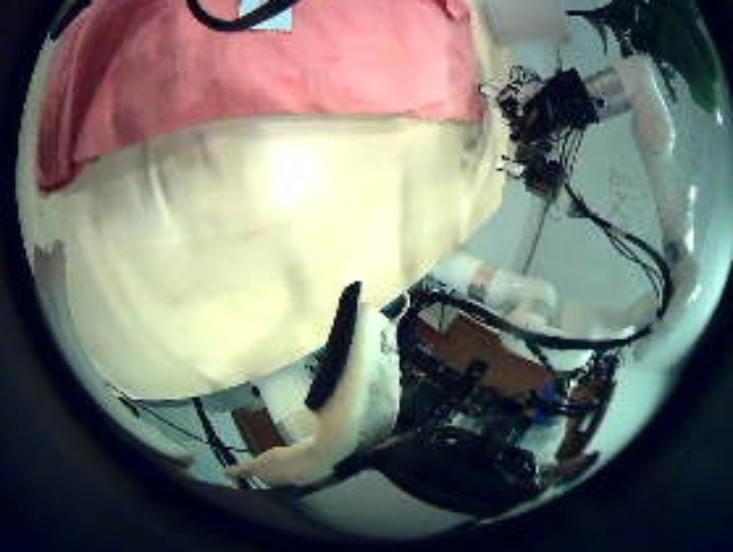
Q: Which of the shirt near <245, 72> or the spot at pixel <434, 324> is the shorter distance from the camera? Answer in a sentence.
A: Between the shirt near <245, 72> and the spot at pixel <434, 324>, the lens is nearest to the shirt near <245, 72>.
Q: How much farther than the spot at pixel <285, 56> is the spot at pixel <437, 106> from the camera? (Unit: centimeters) A rough figure will do. Answer in a sentence.
A: From the camera, the spot at pixel <437, 106> is more distant than the spot at pixel <285, 56> by 12 cm.
Q: Estimate how far from the lens the spot at pixel <366, 182> is. (Unit: centimeters) A rough figure will do. Answer in a sentence.
A: The distance between the lens and the spot at pixel <366, 182> is 22 cm.
Q: How far off is the spot at pixel <434, 324> from the spot at pixel <366, 182>? (Unit: centimeters) A rough figure will do. Answer in a sentence.
A: The distance of the spot at pixel <366, 182> from the spot at pixel <434, 324> is about 145 cm.
Q: Which one is deeper in the image, the spot at pixel <463, 38> or the spot at pixel <482, 169>? Answer in a sentence.
A: Between the spot at pixel <482, 169> and the spot at pixel <463, 38>, the one lying at greater depth is the spot at pixel <482, 169>.
Q: Quick check: how far is the shirt near <245, 72> from the spot at pixel <482, 169>? (Unit: centimeters) A rough figure will do. Answer in a sentence.
A: The estimated distance from the spot at pixel <482, 169> to the shirt near <245, 72> is 52 cm.
